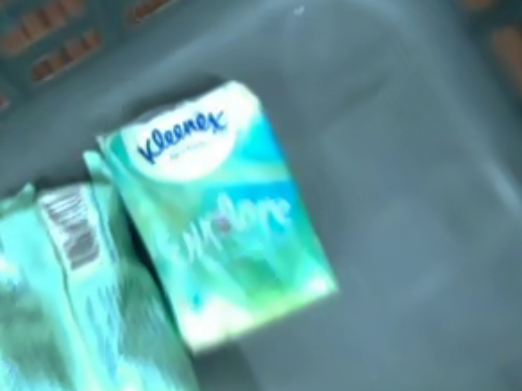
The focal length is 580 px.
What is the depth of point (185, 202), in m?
0.17
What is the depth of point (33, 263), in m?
0.19
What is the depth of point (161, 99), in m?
0.21
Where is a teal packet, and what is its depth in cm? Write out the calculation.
Pixel: (193, 163)
Endpoints: (164, 111), (261, 323)
Span in the image = sqrt((261 - 164)**2 + (323 - 111)**2) = 233 px
Actual span ~ 7.2 cm
Distance from the camera = focal length * actual span / span in the image = 580 * 7.2 / 233 = 17.9 cm
